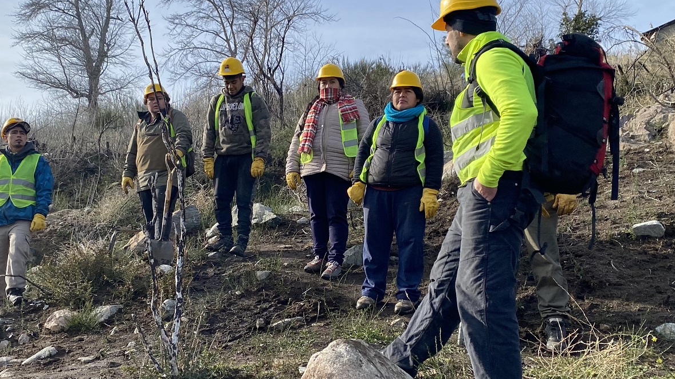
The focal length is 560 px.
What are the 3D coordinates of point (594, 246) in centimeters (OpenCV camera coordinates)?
(227, 51, 507)

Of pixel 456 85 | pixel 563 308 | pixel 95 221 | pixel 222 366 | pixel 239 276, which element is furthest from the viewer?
pixel 456 85

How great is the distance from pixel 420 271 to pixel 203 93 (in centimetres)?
1009

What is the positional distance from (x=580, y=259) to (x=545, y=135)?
2887mm

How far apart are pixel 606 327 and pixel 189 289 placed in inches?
134

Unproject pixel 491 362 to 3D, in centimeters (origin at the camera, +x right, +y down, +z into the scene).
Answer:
(61, 68, 222)

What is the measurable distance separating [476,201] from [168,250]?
4.22 m

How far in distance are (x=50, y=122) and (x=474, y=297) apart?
14249 millimetres

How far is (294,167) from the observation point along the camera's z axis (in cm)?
536

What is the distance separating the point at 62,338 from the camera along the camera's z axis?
14.2ft

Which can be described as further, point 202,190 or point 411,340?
point 202,190

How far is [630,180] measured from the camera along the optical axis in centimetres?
617

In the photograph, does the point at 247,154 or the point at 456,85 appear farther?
the point at 456,85

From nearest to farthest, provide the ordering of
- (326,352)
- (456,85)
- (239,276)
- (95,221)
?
(326,352), (239,276), (95,221), (456,85)

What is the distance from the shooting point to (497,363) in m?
2.20

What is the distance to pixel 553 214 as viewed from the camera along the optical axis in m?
3.75

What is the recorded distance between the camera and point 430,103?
10631 millimetres

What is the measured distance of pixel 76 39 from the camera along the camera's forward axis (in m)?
18.5

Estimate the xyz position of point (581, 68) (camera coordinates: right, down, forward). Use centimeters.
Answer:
(101, -50, 244)

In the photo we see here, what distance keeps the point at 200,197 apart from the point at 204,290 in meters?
3.24

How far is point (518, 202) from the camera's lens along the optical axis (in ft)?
7.67

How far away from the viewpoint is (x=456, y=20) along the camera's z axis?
8.47 feet

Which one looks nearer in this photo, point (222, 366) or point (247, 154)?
point (222, 366)
